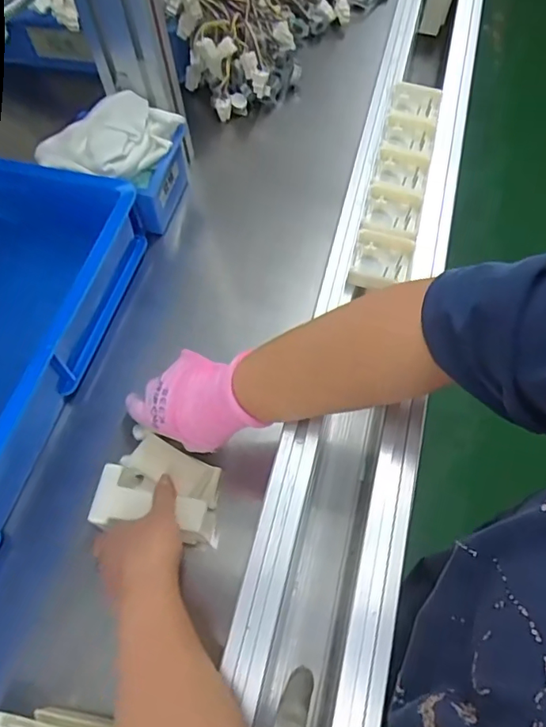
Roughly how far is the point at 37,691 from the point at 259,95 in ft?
2.529

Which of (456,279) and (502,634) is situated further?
(456,279)

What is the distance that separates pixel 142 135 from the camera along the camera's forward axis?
62.9 cm

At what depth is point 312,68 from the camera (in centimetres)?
81.7

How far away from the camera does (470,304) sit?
0.295 metres

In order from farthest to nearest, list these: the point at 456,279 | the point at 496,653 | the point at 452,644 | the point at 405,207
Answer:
the point at 405,207 > the point at 456,279 > the point at 452,644 > the point at 496,653

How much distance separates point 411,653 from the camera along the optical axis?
0.307 m

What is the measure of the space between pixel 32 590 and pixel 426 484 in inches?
34.86

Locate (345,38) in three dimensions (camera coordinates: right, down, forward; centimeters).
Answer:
(12.0, -53.8, 88.2)

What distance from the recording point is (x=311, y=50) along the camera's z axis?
85.4 centimetres

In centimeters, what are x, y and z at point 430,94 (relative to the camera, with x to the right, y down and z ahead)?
(16.5, -28.3, 56.1)

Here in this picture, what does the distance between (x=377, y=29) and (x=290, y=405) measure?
79.3cm

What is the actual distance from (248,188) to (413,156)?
271 mm

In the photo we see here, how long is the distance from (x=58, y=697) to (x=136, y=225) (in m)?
0.508

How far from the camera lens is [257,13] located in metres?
0.738

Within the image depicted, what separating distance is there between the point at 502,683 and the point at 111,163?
597 mm

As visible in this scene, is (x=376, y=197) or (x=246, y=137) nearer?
(x=376, y=197)

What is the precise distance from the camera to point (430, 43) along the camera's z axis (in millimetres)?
787

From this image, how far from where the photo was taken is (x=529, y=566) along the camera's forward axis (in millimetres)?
234

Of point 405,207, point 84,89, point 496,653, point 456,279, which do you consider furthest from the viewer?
point 84,89

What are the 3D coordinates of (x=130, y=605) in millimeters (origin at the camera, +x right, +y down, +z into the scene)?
(-89, 151, 333)

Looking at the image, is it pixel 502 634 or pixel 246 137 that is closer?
pixel 502 634

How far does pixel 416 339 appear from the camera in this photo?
0.330 metres
